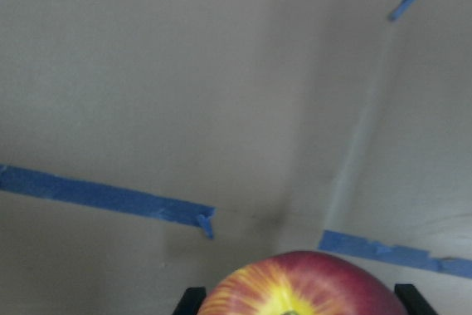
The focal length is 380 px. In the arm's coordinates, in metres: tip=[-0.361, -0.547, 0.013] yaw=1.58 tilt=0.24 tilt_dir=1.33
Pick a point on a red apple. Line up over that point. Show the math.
Red apple: at (299, 304)
Where the gripper would land: (286, 280)
Error right in the picture ≈ -0.009 m (measured in the arm's xy plane; from this camera angle, the point appears right of the landing spot)
Error up in the picture ≈ 0.017 m (measured in the arm's xy plane; from this camera angle, the point appears below the landing spot)
Picture right, in the arm's axes = (cos(yaw), sin(yaw)) = (cos(1.58), sin(1.58)) = (-0.009, 1.000)
Picture up, in the arm's axes = (-sin(yaw), cos(yaw)) = (-1.000, -0.009)
Move = error right · picture right + error up · picture up = -0.009 · (-0.009, 1.000) + 0.017 · (-1.000, -0.009) = (-0.017, -0.009) m
Target = tip + move = (-0.361, -0.547) + (-0.017, -0.009) = (-0.378, -0.556) m
Distance to move = √((-0.017)² + (-0.009)²) = 0.019 m
Lined up before moving (within 0.02 m)? 0.019 < 0.02, so yes
